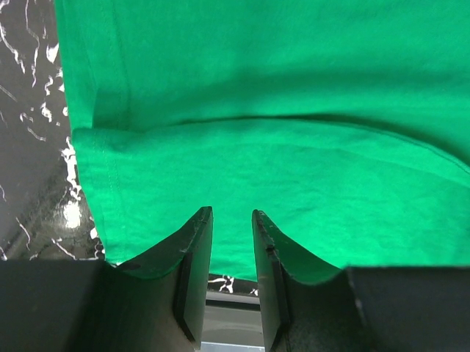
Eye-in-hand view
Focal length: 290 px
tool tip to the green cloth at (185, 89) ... 8.7 cm
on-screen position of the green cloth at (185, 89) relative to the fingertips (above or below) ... above
